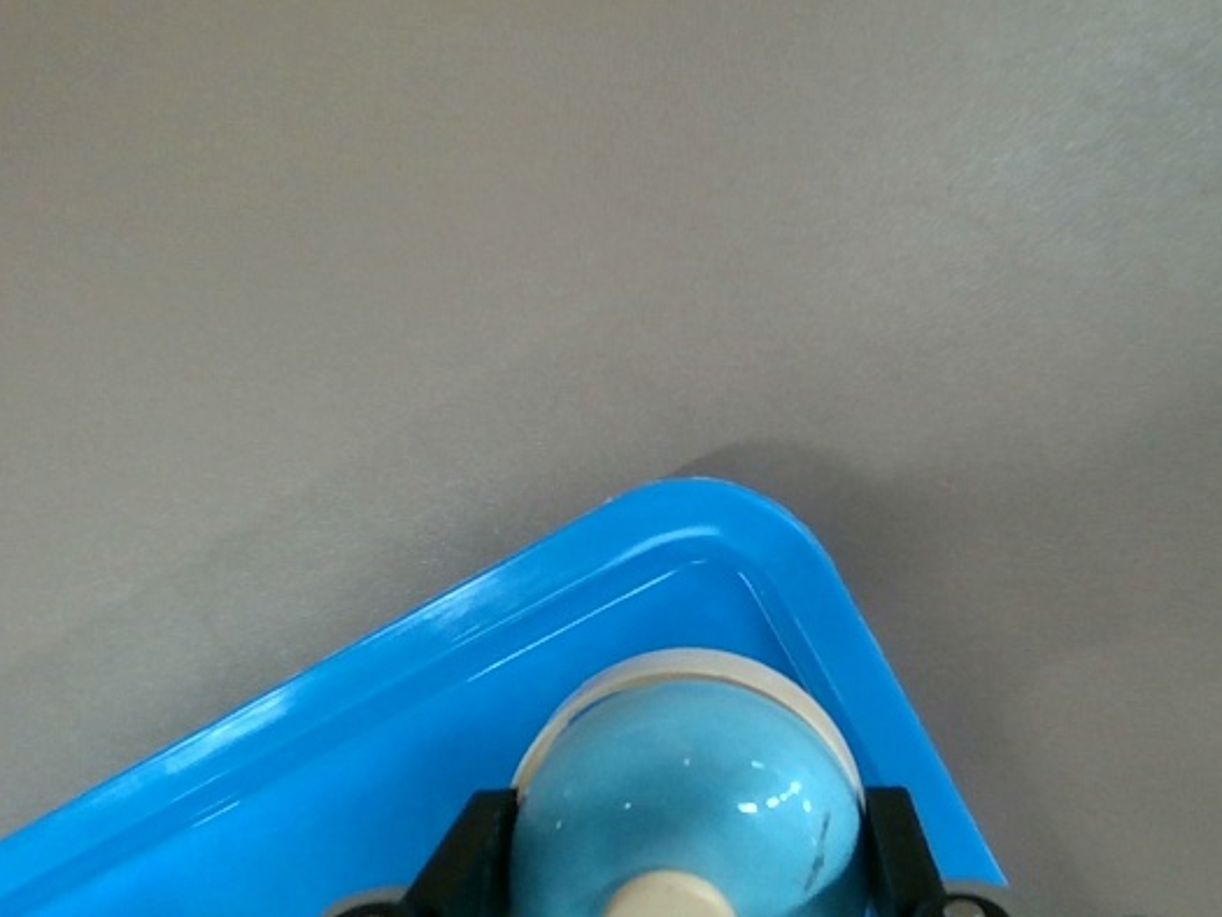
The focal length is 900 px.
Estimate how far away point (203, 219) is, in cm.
24.1
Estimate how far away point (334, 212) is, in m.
0.24
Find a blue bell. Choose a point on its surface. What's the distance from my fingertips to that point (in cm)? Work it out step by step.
Where the fingertips would meet: at (688, 827), depth ≈ 16.4 cm
Blue bell: at (673, 866), depth ≈ 12.6 cm
Ahead = object depth − fingertip depth = 12.6 − 16.4 = -3.8 cm
Right of the fingertips ≈ 0.0 cm
Down from the fingertips ≈ -0.8 cm
Distance = √(ahead² + right² + down²) = √((-3.8)² + 0.0² + (-0.8)²) = 3.9 cm
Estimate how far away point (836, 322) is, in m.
0.23
